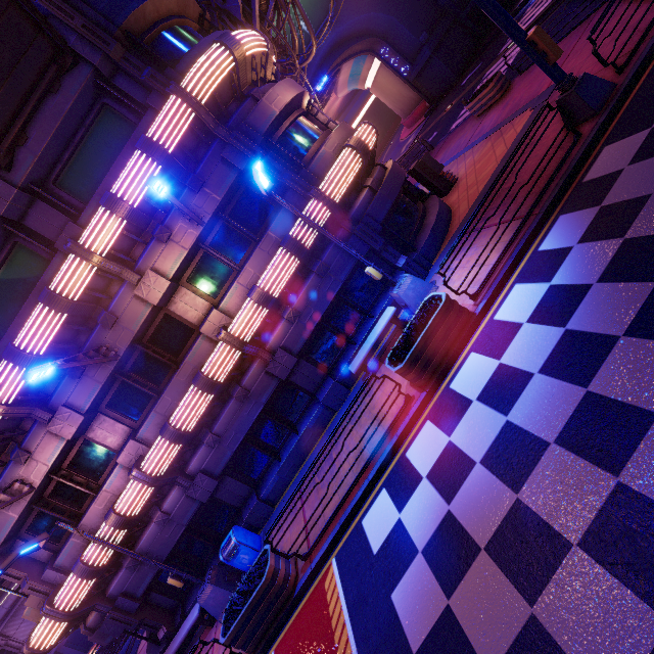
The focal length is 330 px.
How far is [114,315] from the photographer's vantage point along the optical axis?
10.1 meters

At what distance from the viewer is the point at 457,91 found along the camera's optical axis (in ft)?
96.6

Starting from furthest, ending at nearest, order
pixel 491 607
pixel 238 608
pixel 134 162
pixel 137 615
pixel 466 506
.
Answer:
pixel 137 615, pixel 134 162, pixel 238 608, pixel 466 506, pixel 491 607

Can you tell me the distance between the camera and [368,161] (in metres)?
11.6

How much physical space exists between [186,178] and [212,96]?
242cm

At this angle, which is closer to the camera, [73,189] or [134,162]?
[134,162]

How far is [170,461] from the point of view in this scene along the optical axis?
10305mm

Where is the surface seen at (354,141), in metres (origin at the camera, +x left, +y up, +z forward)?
(-0.86, 5.91, 10.42)

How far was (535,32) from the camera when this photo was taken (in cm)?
751

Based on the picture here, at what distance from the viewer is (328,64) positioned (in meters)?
33.0

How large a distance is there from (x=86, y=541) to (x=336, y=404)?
9395mm

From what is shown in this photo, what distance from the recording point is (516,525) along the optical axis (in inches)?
177

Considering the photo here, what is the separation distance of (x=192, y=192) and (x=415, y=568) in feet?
36.0

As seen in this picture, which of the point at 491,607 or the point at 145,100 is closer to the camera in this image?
the point at 491,607

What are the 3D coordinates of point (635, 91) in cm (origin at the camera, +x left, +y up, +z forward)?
(-707, 541, 751)

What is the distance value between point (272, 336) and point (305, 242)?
331 centimetres

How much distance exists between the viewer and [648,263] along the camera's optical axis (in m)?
4.95

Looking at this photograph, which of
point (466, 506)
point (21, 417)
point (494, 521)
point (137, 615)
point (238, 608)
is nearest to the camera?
point (494, 521)

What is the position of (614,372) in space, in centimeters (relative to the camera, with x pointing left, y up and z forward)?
(-395, -62, 449)

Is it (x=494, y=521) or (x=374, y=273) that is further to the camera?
(x=374, y=273)

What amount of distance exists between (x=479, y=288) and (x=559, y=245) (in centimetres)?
180

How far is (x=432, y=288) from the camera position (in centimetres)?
1018

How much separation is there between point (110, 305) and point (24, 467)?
228 inches
